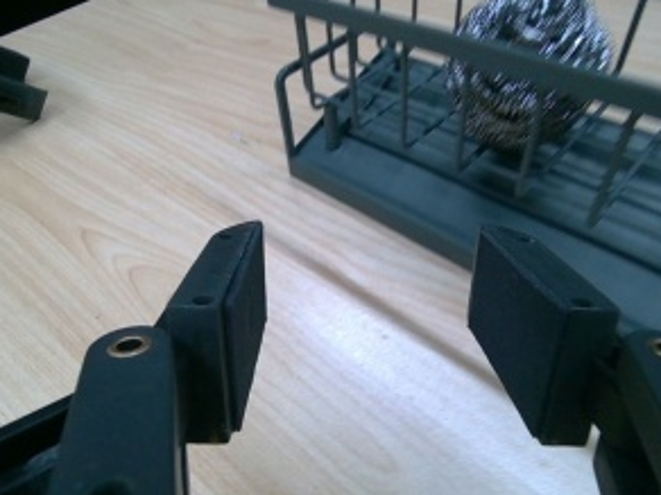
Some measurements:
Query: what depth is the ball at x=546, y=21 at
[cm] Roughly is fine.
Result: about 16 cm
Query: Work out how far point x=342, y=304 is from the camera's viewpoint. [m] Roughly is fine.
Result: about 0.22 m
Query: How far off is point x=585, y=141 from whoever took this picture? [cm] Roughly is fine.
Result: about 22 cm
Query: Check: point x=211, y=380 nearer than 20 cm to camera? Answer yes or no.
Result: yes
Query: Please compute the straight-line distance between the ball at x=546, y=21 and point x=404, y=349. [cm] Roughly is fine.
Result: about 13 cm
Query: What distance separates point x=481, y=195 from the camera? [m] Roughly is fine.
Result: about 0.22 m
